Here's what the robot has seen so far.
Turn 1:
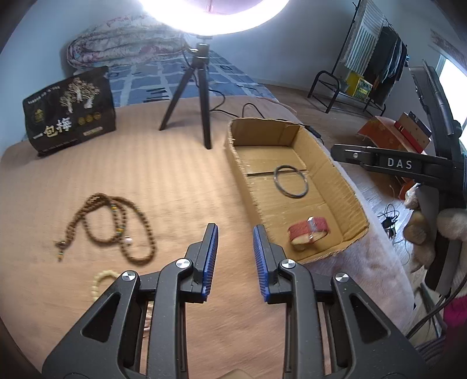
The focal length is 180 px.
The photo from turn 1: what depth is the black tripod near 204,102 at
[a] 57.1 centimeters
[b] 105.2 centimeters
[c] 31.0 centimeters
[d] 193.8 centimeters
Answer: c
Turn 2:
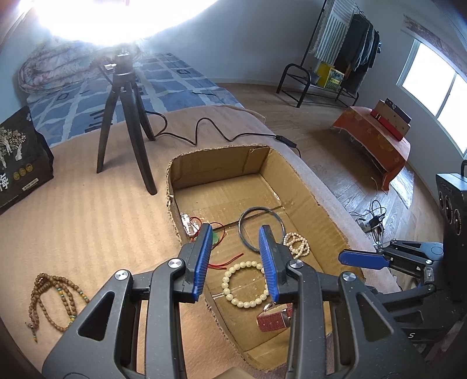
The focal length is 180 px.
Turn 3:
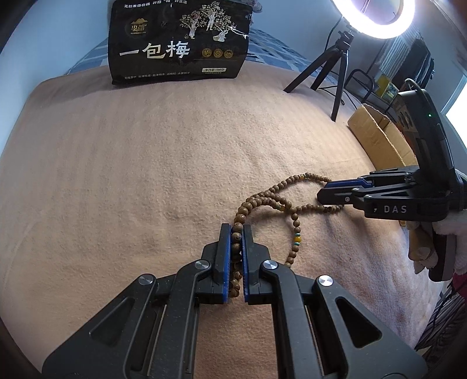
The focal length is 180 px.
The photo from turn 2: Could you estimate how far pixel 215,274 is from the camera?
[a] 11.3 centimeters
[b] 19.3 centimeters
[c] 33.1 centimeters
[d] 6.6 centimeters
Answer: b
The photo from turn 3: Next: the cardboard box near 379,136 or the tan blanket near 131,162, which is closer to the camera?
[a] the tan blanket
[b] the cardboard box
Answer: a
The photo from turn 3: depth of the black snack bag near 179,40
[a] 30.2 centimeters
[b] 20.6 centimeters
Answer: b
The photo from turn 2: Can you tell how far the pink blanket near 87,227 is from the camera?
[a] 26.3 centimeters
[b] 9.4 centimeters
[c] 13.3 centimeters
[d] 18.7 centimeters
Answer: d
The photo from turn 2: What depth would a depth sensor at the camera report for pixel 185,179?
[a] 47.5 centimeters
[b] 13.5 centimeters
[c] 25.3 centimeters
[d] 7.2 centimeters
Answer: c
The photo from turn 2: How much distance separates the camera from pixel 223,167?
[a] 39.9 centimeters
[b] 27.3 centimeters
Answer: b
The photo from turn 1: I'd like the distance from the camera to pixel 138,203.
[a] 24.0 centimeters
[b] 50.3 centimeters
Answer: a
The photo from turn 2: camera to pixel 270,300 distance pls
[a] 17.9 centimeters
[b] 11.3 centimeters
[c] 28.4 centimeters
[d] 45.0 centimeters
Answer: a
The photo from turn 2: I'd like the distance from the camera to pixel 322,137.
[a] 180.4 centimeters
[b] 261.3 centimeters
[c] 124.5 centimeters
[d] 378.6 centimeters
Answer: c
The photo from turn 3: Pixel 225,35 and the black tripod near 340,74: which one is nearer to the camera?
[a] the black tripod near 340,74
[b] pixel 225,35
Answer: b
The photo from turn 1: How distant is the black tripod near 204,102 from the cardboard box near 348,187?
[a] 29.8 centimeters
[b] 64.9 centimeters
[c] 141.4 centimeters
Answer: a
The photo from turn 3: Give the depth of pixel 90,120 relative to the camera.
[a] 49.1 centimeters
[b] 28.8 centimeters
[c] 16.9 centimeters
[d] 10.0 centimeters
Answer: c
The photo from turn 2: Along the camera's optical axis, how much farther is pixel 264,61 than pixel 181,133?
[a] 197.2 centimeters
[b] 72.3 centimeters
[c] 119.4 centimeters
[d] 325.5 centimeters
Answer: c
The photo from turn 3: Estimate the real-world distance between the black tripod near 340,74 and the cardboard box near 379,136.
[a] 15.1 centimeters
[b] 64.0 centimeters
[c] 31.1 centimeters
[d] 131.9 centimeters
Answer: a
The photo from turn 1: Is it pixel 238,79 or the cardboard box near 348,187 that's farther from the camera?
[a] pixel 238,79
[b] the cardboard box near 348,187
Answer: a
